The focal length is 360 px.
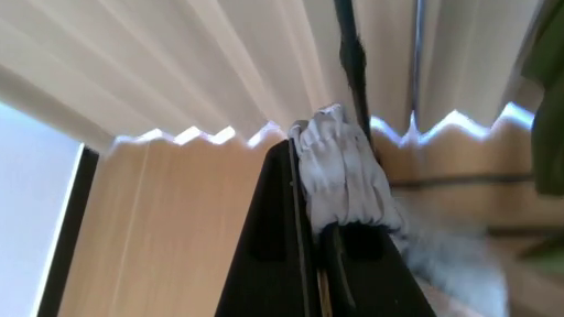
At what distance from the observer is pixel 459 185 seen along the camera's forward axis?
107.9 cm

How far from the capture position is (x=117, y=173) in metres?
1.620

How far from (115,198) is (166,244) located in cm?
36.9

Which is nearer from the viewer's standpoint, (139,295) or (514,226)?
(514,226)

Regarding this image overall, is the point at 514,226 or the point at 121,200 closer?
the point at 514,226

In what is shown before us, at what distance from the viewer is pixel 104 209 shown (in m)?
1.574

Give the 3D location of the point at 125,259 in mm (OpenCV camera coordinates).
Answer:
(-653, 420, 1453)

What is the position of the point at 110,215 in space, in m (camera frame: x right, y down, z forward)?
(-0.759, 0.252, 1.553)

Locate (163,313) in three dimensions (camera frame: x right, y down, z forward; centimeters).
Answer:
(-44.8, 58.6, 131.8)

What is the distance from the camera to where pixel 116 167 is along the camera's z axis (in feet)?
5.363

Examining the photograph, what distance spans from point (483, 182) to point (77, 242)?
1.622 meters

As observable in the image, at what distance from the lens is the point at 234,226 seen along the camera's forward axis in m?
1.342

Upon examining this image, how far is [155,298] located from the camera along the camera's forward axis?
134.8cm

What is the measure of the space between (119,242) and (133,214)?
133mm

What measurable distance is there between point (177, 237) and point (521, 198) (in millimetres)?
1185

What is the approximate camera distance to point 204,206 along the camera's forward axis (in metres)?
1.414

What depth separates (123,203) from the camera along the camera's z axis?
1.552m

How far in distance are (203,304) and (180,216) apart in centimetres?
36.0

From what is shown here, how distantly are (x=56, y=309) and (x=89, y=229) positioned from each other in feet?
1.179

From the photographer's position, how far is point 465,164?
1.088 metres
